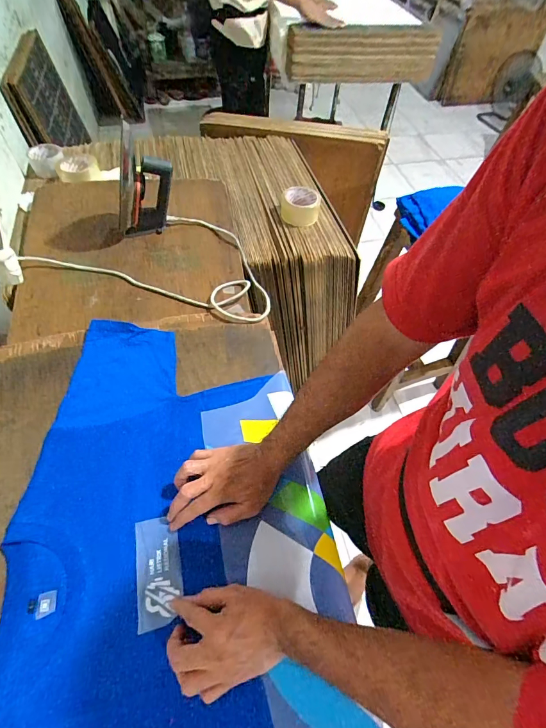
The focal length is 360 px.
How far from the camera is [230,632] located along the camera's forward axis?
1.282 ft

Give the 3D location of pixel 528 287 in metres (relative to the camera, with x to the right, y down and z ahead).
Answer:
(0.159, -0.048, 0.226)

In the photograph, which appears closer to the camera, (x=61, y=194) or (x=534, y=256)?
(x=534, y=256)

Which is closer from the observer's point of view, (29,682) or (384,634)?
(384,634)

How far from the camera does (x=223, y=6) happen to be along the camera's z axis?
1.453m

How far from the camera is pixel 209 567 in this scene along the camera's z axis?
48.1cm

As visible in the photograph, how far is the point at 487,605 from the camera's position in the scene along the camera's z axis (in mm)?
285

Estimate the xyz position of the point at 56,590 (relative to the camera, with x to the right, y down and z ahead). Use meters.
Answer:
(-0.275, 0.288, 0.460)

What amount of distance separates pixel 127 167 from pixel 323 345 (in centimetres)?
67.5

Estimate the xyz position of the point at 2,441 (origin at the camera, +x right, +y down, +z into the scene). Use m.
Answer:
(-0.422, 0.121, 0.565)

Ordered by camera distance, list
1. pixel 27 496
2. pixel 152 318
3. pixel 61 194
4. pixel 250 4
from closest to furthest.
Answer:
pixel 27 496 → pixel 152 318 → pixel 61 194 → pixel 250 4

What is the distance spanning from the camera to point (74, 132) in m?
1.793

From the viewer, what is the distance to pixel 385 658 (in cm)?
31.5

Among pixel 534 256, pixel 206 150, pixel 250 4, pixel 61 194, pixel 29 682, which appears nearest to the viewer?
pixel 534 256

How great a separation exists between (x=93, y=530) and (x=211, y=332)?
1.221ft

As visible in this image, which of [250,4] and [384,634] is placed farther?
[250,4]

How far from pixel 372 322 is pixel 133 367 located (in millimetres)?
428

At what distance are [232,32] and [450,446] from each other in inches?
75.98

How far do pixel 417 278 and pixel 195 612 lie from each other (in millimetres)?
440

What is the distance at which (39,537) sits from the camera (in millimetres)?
489

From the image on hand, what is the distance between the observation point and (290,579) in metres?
0.472

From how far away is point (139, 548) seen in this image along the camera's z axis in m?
0.488

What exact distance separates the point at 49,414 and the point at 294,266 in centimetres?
58.9
